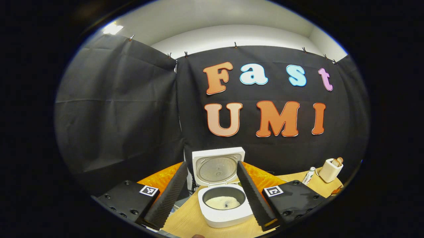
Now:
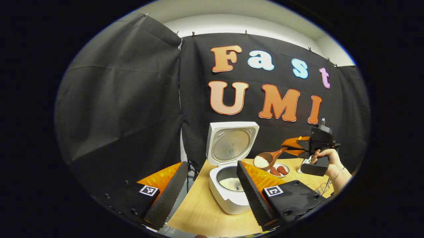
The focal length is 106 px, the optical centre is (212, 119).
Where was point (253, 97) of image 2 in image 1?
[249, 116]
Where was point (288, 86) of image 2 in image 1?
[285, 99]
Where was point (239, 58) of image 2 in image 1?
[231, 76]
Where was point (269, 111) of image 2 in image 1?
[267, 129]
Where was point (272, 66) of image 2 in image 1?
[266, 80]
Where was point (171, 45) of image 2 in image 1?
[166, 69]
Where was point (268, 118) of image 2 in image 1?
[266, 136]
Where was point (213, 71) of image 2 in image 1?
[207, 93]
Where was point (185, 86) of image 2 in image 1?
[184, 110]
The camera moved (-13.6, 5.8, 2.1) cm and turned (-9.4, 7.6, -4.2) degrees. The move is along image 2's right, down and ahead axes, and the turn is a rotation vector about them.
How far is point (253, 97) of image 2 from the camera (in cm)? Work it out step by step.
Same point in image 1: (249, 116)
Lens distortion: too large to triangulate
Estimated depth ~ 74.1 cm
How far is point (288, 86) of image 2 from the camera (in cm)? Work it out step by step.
Same point in image 1: (285, 99)
Lens distortion: too large to triangulate
Estimated depth ~ 64.6 cm
